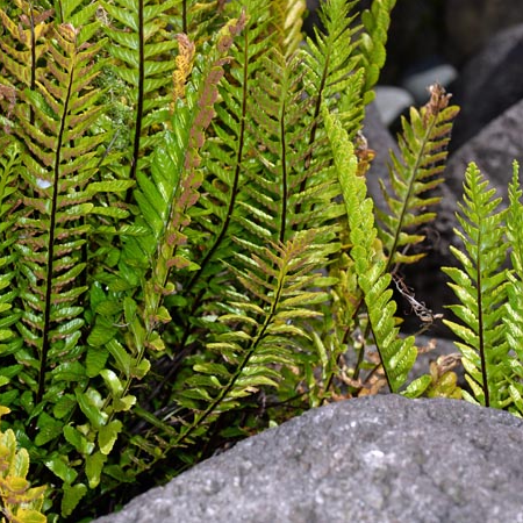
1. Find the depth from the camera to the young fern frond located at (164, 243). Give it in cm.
around 112.1cm
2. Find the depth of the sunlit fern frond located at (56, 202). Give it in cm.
around 115.4cm
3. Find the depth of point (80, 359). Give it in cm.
around 123.5cm
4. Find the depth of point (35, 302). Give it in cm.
around 117.7cm
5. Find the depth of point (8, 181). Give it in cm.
around 119.2cm
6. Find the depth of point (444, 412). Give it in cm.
around 109.7cm
